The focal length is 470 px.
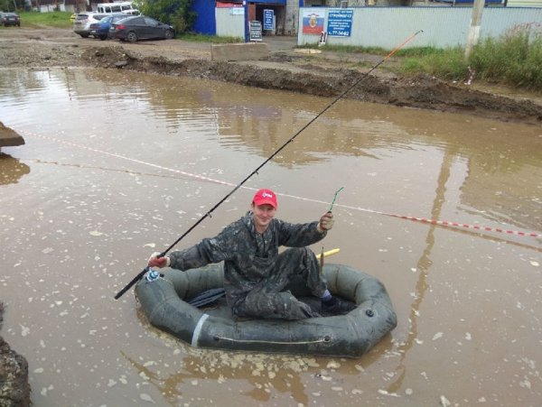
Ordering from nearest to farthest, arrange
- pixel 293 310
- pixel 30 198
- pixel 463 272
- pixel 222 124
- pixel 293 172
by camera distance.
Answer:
pixel 293 310 → pixel 463 272 → pixel 30 198 → pixel 293 172 → pixel 222 124

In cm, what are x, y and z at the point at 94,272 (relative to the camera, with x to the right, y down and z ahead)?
(-206, 81, 547)

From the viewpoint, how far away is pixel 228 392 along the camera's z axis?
3889 millimetres

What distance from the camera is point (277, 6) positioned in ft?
112

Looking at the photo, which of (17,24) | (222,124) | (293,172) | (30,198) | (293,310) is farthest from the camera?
(17,24)

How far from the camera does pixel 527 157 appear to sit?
9914 mm

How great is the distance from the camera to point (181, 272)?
494 cm

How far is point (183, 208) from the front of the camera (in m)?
7.20

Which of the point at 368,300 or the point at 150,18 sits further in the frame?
the point at 150,18

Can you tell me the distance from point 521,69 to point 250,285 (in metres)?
12.4

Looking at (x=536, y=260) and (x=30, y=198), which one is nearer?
(x=536, y=260)

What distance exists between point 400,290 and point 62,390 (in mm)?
3560

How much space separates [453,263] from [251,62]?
15.8 metres

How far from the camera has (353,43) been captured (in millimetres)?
24000

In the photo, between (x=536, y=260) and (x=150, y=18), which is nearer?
(x=536, y=260)

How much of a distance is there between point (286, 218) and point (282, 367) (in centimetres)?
313

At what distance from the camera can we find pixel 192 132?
11.2 meters

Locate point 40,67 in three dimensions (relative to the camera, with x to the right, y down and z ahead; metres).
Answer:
(-10.58, -6.25, 21.48)

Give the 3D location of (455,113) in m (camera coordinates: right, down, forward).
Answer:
(5.38, -2.63, 13.66)

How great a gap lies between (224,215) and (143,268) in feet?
5.91

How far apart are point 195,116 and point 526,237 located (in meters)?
8.93

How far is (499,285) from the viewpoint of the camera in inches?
214

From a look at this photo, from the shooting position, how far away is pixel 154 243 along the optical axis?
6.18m
